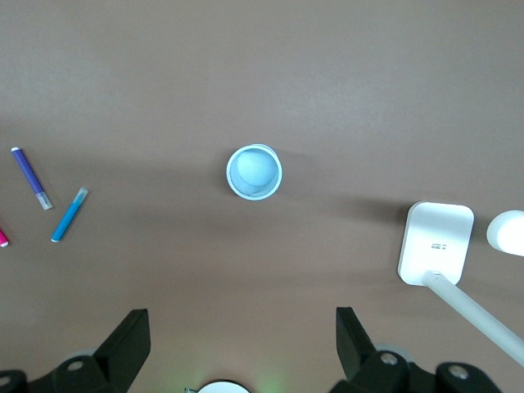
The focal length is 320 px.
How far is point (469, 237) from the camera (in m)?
0.60
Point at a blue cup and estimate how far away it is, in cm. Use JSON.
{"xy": [255, 172], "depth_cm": 60.2}
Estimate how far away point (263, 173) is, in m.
0.60
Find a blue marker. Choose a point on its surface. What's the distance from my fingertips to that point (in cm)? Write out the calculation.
Where the fingertips would meet: pixel (243, 313), depth ~ 16.4 cm
Blue marker: pixel (69, 214), depth ~ 63.4 cm
Forward = object depth - fingertip depth = 63.4 - 16.4 = 47.0 cm
Right of the fingertips ~ -38.2 cm
Down from the fingertips ~ -2.7 cm
Straight-line distance = sqrt(forward**2 + right**2 + down**2) = sqrt(47.0**2 + (-38.2)**2 + (-2.7)**2) = 60.6 cm
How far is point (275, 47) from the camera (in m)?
0.56
